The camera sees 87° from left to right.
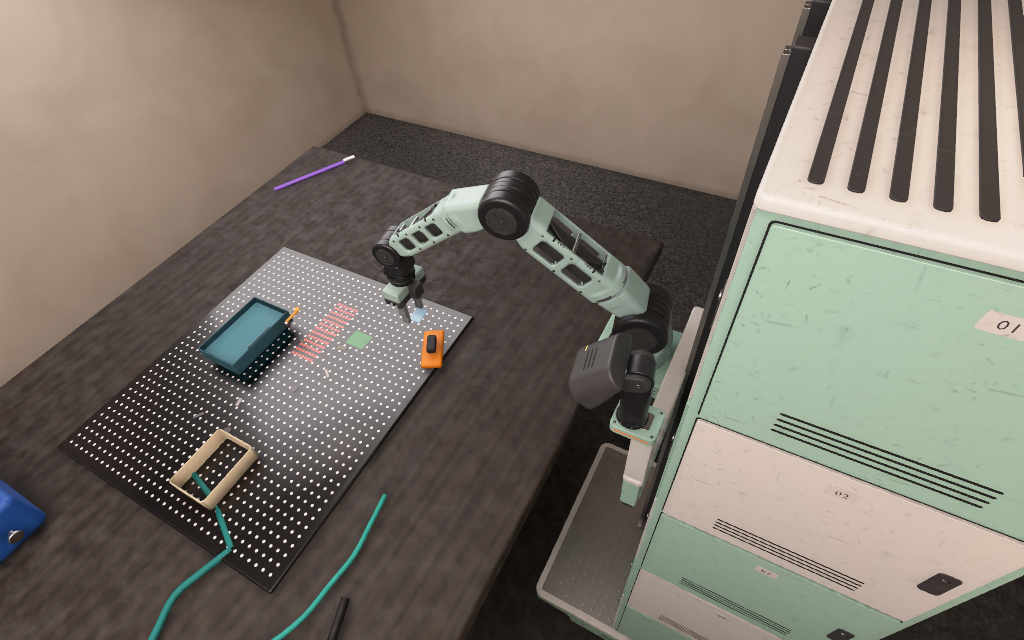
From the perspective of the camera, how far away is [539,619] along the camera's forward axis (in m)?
1.769

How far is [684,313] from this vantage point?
2563mm

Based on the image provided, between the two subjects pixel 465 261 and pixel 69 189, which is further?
pixel 69 189

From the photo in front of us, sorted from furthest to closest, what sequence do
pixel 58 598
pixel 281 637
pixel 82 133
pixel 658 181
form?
pixel 658 181, pixel 82 133, pixel 58 598, pixel 281 637

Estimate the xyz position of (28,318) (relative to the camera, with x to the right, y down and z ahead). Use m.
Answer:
(-2.231, -0.007, 2.501)

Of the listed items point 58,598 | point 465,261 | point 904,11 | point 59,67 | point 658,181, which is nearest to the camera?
point 904,11

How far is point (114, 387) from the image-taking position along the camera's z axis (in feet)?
5.103

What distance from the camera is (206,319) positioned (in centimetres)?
168.9

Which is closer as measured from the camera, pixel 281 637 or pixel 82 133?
pixel 281 637

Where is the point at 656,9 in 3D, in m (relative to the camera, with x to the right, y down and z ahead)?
(0.687, -1.476, 2.576)

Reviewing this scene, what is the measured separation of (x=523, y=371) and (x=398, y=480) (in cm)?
43.4

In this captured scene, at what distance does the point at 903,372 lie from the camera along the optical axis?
18.11 inches

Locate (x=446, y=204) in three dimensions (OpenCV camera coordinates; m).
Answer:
(-0.128, -0.225, 1.055)

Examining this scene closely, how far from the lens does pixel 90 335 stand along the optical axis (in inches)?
66.70

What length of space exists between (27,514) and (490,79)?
2966mm

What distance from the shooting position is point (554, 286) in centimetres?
169.9

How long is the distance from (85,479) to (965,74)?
6.050 feet

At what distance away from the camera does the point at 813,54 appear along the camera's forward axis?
0.548 metres

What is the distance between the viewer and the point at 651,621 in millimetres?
1326

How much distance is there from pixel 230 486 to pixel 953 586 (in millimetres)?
1381

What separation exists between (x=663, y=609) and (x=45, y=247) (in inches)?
115.52

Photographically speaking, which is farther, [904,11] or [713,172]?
[713,172]

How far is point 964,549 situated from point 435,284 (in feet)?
4.643
